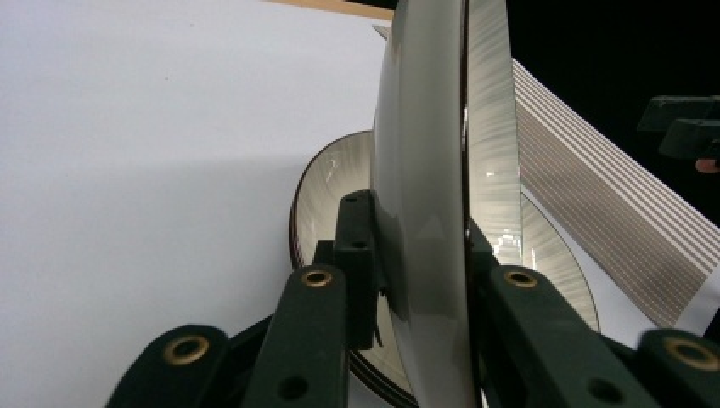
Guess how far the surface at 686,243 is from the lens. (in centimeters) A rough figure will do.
Its depth is about 41 centimeters.
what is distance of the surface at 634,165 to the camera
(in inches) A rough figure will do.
The depth is 20 inches.
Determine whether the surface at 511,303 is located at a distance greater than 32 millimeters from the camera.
yes
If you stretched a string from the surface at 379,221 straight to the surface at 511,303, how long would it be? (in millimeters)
About 35 millimeters, straight-line.
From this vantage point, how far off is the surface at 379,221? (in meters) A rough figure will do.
0.09 meters from the camera.
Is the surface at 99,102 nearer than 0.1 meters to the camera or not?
no
